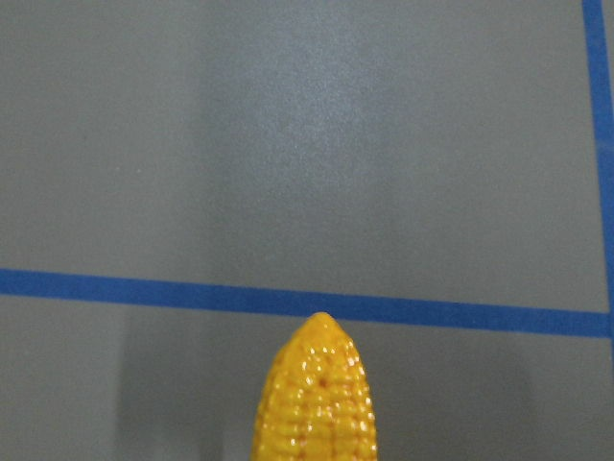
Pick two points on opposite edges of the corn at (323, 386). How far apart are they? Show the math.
True size ≈ 3.3 cm
Opposite edges: (265, 386), (367, 386)
Apparent size = 367 − 265 = 102 px
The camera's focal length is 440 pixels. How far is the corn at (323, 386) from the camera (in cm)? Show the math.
Depth = focal length × true size / apparent size = 440 × 3.3 / 102 = 14.2 cm
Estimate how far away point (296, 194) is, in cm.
18.2
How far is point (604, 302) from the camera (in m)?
0.18
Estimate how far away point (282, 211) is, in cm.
18.0
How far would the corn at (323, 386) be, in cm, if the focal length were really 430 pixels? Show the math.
Depth = focal length × true size / apparent size = 430 × 3.3 / 102 = 13.9 cm
